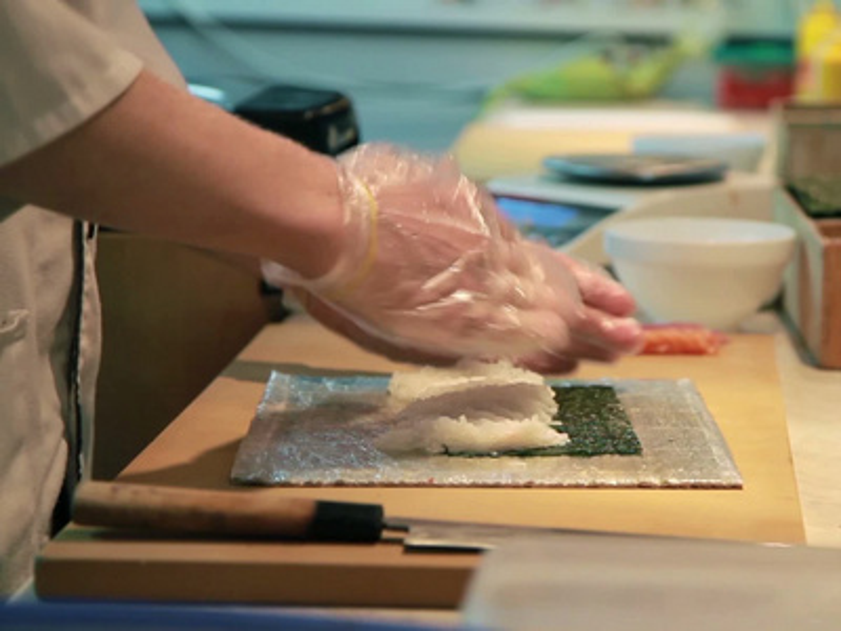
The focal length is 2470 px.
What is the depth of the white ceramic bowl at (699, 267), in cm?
183.6
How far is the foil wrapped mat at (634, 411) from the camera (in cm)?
145.5
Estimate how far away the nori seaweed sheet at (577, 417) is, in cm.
152.0
